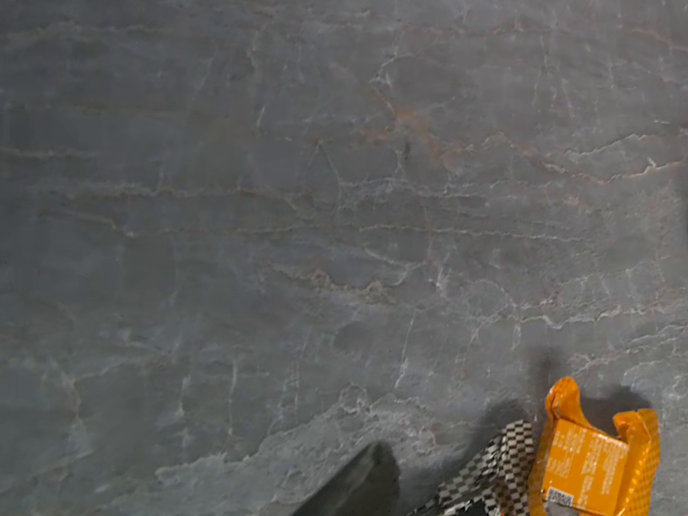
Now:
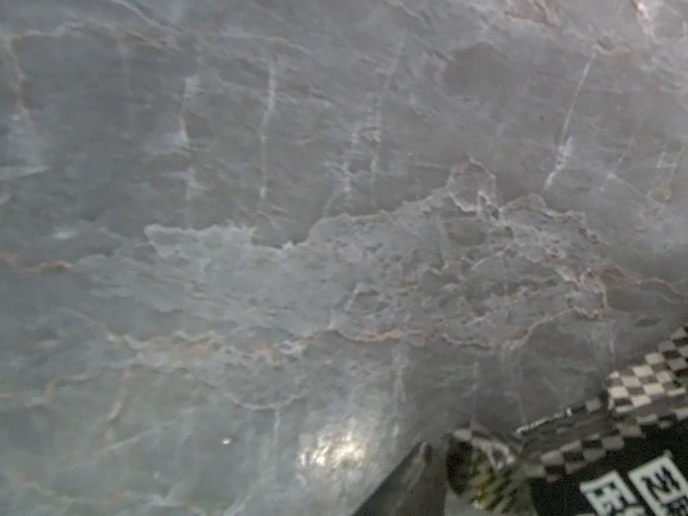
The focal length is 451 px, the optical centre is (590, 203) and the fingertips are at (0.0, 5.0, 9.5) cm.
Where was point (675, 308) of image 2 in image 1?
[473, 436]
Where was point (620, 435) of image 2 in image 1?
[444, 515]
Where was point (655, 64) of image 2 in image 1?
[448, 311]
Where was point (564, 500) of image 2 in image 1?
out of view
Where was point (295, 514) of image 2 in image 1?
out of view
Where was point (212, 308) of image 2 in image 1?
[199, 508]
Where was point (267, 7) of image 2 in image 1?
[231, 329]
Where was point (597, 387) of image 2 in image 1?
[433, 493]
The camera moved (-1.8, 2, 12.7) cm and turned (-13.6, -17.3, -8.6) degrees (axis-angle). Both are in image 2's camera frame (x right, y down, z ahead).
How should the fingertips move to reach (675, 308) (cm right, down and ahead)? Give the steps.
In image 1: (473, 436)
Lens distortion: small
With the camera's turn undone = (473, 436) rotated by (13.6, 17.3, 8.6) degrees = (594, 299)
Parallax in x = 594 - 675 = -81 px
Pixels from centre = 594 - 590 = 4 px
Depth = (focal length * move right - pixels from centre * move ahead) / parallax = (451 * (-1.8) - 4 * 12.7) / (-81) = (-811.8 - 50.8) / (-81) = -862.6 / (-81) = 10.6 cm
Right of the camera ≈ 2.0 cm
Down from the camera ≈ 2.3 cm
From the fingertips = (right, down, depth) - fingertips = (2.0, 2.3, 10.6) - (0.0, 5.0, 9.5) = (2.0, -2.7, 1.1) cm
Between the fingers? no
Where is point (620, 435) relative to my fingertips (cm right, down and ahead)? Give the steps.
In image 1: (444, 515)
Lens distortion: small, but non-square pixels can throw off triangulation
Estimated depth ≈ 9.0 cm
Right of the camera ≈ 0.6 cm
Down from the camera ≈ 4.4 cm
From the fingertips = (right, down, depth) - fingertips = (0.6, 4.4, 9.0) - (0.0, 5.0, 9.5) = (0.6, -0.6, -0.5) cm
Between the fingers? yes
